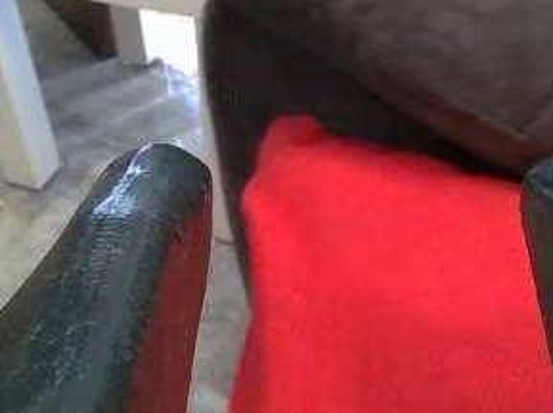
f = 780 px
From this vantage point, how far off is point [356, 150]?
13.1 inches
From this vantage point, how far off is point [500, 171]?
12.0 inches
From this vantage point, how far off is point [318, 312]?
12.0 inches
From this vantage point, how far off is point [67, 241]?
3.0 inches
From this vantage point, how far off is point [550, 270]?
3.7 inches
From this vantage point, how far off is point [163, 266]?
3.0 inches
